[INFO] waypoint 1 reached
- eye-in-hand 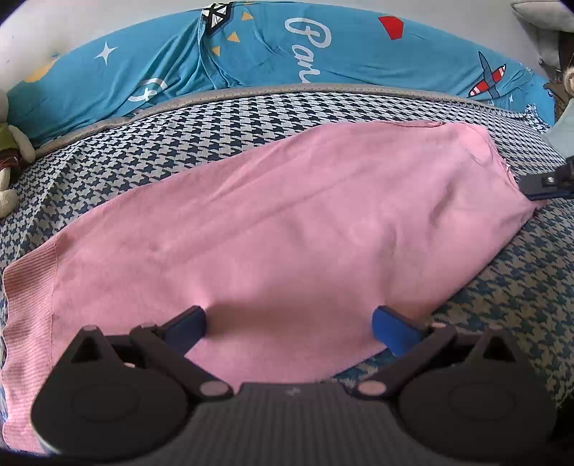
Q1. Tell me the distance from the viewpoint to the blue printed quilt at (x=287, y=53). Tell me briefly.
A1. 36.7 cm, roughly.

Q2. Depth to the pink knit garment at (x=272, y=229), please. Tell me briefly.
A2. Approximately 18.6 cm.

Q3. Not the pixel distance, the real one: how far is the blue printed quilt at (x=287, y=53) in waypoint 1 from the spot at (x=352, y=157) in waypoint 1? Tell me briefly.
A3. 28.4 cm

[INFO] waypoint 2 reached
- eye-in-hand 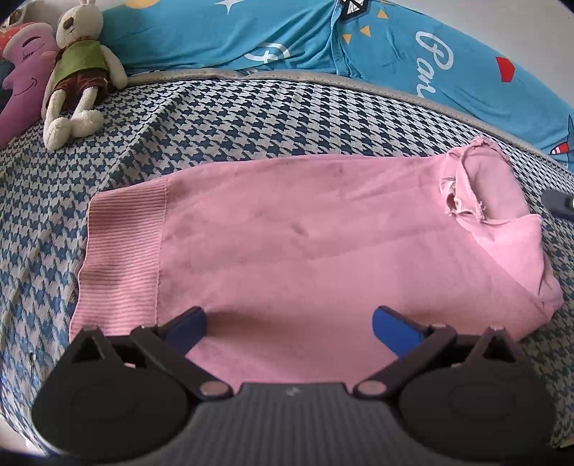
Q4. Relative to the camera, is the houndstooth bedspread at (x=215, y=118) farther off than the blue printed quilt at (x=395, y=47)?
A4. no

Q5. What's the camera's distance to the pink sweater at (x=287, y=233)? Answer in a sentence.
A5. The depth is 19.0 cm.

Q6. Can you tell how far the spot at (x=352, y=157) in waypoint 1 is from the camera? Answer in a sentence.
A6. It's 22.9 cm away.

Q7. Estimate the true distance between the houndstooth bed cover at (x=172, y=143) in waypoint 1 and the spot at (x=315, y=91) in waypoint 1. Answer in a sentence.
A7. They're about 24.8 cm apart.

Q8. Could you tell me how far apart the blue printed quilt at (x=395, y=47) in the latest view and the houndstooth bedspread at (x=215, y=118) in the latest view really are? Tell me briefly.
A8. approx 31.8 cm

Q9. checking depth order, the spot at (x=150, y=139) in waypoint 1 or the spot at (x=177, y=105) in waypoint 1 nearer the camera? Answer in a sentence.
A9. The spot at (x=150, y=139) in waypoint 1 is closest.

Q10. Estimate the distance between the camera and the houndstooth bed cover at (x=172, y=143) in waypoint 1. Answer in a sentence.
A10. I'd estimate 28.0 cm.

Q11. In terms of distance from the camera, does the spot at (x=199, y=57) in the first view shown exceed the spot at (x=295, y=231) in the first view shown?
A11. yes

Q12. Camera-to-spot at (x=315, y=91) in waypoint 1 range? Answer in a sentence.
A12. The depth is 38.9 cm.

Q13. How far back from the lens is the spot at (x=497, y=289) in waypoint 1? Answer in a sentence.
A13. It's roughly 15.9 cm from the lens.

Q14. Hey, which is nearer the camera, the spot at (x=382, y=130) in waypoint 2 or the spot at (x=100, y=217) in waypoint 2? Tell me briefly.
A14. The spot at (x=100, y=217) in waypoint 2, I think.

